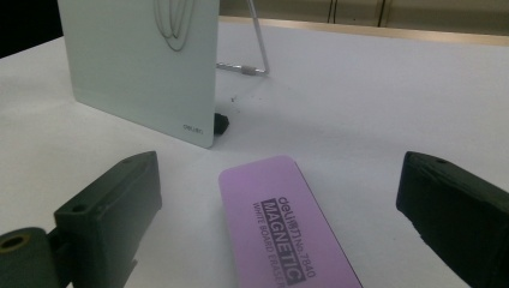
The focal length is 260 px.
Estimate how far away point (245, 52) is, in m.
0.375
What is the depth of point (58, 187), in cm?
20.9
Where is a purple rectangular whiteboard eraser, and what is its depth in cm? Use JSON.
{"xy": [288, 255], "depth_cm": 12.2}
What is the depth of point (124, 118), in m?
0.274
